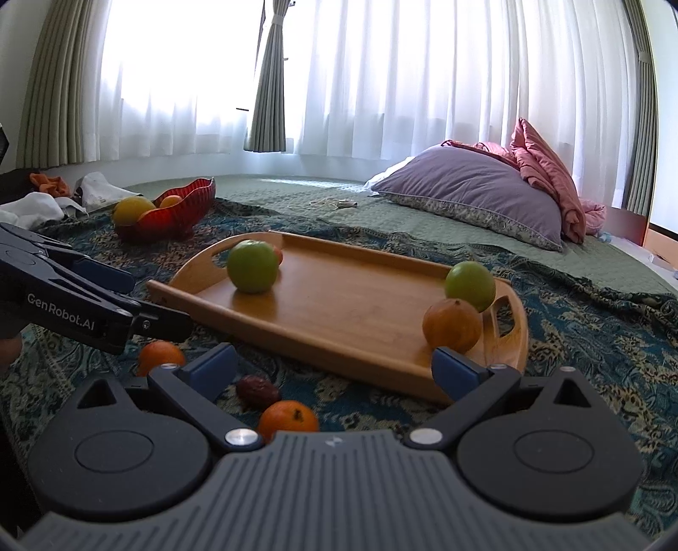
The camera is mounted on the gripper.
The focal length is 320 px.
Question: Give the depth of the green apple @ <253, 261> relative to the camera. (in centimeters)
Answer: approximately 30.9 centimeters

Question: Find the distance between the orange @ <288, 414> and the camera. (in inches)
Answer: approximately 6.2 inches

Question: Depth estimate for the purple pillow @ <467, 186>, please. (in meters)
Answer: approximately 0.889 meters

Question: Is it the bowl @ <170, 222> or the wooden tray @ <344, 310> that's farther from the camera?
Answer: the bowl

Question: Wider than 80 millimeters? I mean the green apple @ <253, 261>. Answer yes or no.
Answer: no

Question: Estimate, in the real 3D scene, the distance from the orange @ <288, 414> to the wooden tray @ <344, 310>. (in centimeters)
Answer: approximately 16.3 centimeters

